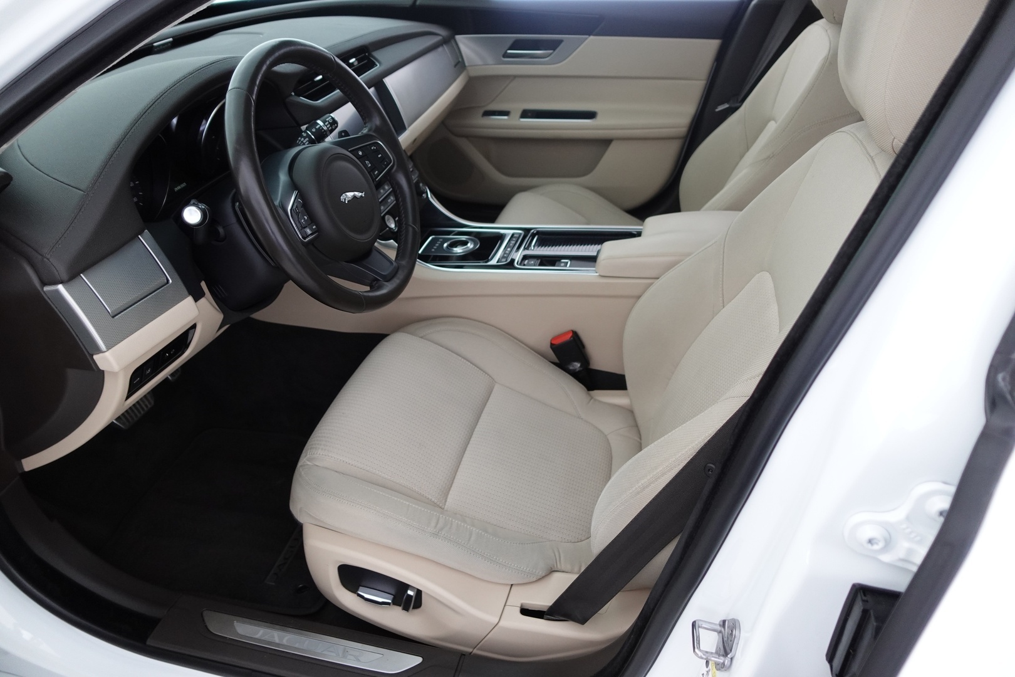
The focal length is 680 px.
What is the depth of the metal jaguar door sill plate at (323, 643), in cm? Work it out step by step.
Opposite edges: (204, 621), (411, 668)
Real size ≈ 28.9 cm
Size in pixels = sqrt((411 - 204)^2 + (668 - 621)^2) = 212 px
Depth = focal length * real size / size in pixels = 680 * 28.9 / 212 = 92.7 cm
